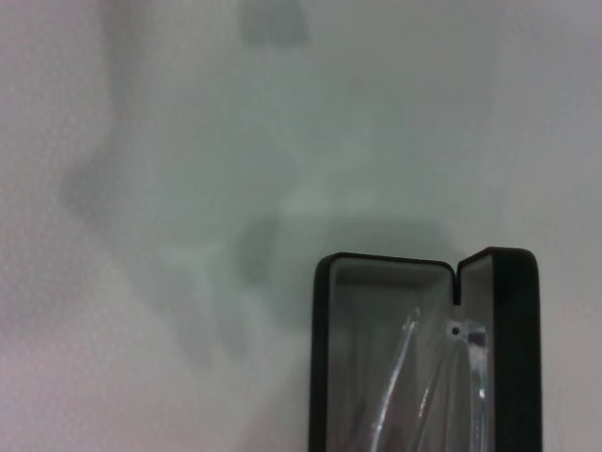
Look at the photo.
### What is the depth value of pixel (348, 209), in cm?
25.0 centimetres

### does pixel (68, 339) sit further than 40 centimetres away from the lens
No

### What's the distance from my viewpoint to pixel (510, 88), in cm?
29.8 centimetres

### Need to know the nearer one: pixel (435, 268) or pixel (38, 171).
Pixel (38, 171)

